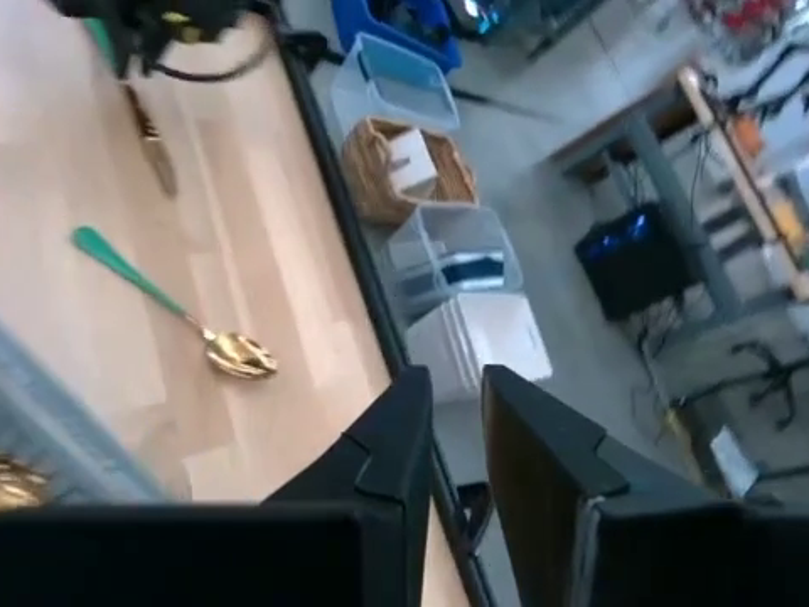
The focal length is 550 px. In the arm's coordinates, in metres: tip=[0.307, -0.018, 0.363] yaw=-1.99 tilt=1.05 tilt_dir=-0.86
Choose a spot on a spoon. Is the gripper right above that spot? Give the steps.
Spoon: at (241, 359)
Going straight down, the gripper lands at: (84, 560)
Gap right in the picture ≈ 0.081 m
Gap up in the picture ≈ 0.171 m
Picture right, in the arm's axes = (cos(yaw), sin(yaw)) = (cos(-1.99), sin(-1.99)) = (-0.407, -0.913)
Picture up, in the arm's axes = (-sin(yaw), cos(yaw)) = (0.913, -0.407)
Move = gap right * picture right + gap up * picture up = 0.081 * (-0.407, -0.913) + 0.171 * (0.913, -0.407) = (0.123, -0.144) m
Target = tip + move = (0.307, -0.018) + (0.123, -0.144) = (0.430, -0.162) m
Length of the move = sqrt(0.123^2 + (-0.144)^2) = 0.189 m
Lined up (within 0.02 m)? 0.189 >= 0.02, so no
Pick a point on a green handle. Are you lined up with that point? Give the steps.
Green handle: at (88, 238)
Going straight down, the gripper lands at: (84, 560)
Gap right in the picture ≈ -0.065 m
Gap up in the picture ≈ 0.240 m
Picture right, in the arm's axes = (cos(yaw), sin(yaw)) = (cos(-1.99), sin(-1.99)) = (-0.407, -0.913)
Picture up, in the arm's axes = (-sin(yaw), cos(yaw)) = (0.913, -0.407)
Move = gap right * picture right + gap up * picture up = -0.065 * (-0.407, -0.913) + 0.240 * (0.913, -0.407) = (0.246, -0.038) m
Target = tip + move = (0.307, -0.018) + (0.246, -0.038) = (0.553, -0.056) m
Length of the move = sqrt(0.246^2 + (-0.038)^2) = 0.249 m
Lined up (within 0.02 m)? 0.249 >= 0.02, so no
